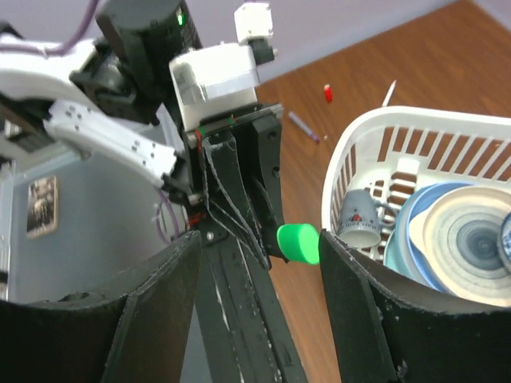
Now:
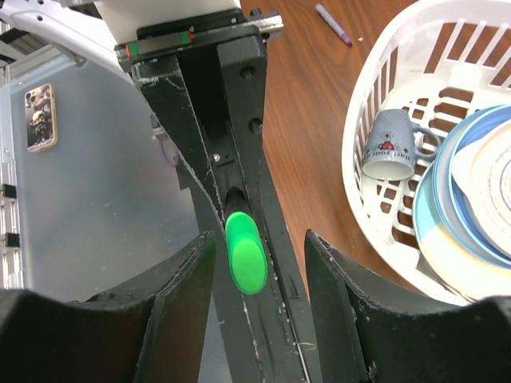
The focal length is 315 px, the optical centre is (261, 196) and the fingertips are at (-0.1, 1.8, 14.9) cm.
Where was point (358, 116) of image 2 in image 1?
[331, 195]
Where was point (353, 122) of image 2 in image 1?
[328, 199]
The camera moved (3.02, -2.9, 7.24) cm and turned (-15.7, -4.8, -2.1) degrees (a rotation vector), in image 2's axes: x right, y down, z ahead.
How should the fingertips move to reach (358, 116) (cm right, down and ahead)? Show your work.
In image 1: (331, 195)
Lens distortion: small
With the camera's turn undone = (331, 195) rotated by (15.7, 4.8, 2.1) degrees = (364, 109)
Parallax in y = 109 - 116 = -7 px, too small to triangulate
Depth: about 34.4 cm
Right of the camera = (x - centre x) * depth / focal length = (358 - 261) * 34.4 / 315 = 10.6 cm
Down from the camera = (y - centre y) * depth / focal length = (116 - 196) * 34.4 / 315 = -8.7 cm
Offset = (right, down, depth) - fingertips = (10.6, -8.7, 34.4) - (-0.1, 1.8, 14.9) = (10.7, -10.5, 19.5) cm
Would closing now pinch that exact spot? no
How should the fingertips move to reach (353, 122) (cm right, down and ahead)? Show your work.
In image 1: (328, 199)
Lens distortion: small
With the camera's turn undone = (328, 199) rotated by (15.7, 4.8, 2.1) degrees = (361, 113)
Parallax in y = 113 - 122 = -9 px, too small to triangulate
Depth: about 34.4 cm
Right of the camera = (x - centre x) * depth / focal length = (353 - 261) * 34.4 / 315 = 10.0 cm
Down from the camera = (y - centre y) * depth / focal length = (122 - 196) * 34.4 / 315 = -8.1 cm
Offset = (right, down, depth) - fingertips = (10.0, -8.1, 34.4) - (-0.1, 1.8, 14.9) = (10.1, -9.9, 19.5) cm
Would closing now pinch that exact spot? no
